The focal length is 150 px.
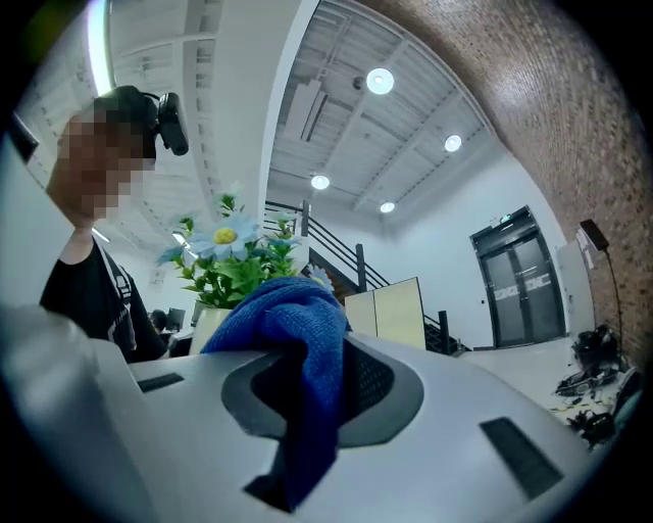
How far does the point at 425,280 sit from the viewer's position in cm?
485.9

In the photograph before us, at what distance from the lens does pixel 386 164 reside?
4.813 meters

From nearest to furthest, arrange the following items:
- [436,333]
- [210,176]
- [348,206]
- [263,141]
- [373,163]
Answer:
1. [263,141]
2. [210,176]
3. [436,333]
4. [373,163]
5. [348,206]

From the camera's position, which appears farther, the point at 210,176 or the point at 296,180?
the point at 296,180

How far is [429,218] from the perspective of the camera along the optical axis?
4.991 metres

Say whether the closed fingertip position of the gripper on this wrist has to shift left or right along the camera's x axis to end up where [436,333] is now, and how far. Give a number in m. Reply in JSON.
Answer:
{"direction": "right", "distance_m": 3.131}

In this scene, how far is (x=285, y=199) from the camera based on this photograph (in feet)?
18.524

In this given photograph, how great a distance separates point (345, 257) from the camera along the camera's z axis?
15.463 ft

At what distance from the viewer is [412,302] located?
203.7 centimetres

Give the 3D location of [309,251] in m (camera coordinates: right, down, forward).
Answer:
(-0.418, -0.147, 3.752)

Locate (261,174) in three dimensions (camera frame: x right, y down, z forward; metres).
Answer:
(-0.683, -0.878, 1.441)

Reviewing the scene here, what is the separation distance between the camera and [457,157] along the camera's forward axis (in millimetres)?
3800

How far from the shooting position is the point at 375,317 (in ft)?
8.697

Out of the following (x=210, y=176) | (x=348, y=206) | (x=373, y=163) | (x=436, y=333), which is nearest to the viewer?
(x=210, y=176)

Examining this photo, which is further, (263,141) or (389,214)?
(389,214)

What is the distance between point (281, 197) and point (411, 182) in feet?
16.960

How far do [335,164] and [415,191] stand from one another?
3411mm

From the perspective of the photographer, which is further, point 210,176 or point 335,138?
point 335,138

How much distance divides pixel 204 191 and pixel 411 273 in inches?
250.35

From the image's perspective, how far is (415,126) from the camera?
11.188 ft

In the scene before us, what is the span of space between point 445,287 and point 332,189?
5.459 m

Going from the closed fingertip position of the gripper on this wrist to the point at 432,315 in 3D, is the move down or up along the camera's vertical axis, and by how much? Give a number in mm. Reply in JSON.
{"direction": "down", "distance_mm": 1860}

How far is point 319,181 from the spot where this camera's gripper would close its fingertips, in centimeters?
501.1

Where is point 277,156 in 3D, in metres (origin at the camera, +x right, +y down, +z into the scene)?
(-1.709, -3.472, 4.639)

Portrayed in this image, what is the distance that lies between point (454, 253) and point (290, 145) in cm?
626.5

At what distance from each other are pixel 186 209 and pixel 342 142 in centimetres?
432.5

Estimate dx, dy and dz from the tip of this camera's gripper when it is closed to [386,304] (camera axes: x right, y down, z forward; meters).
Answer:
(1.024, 0.754, 2.386)
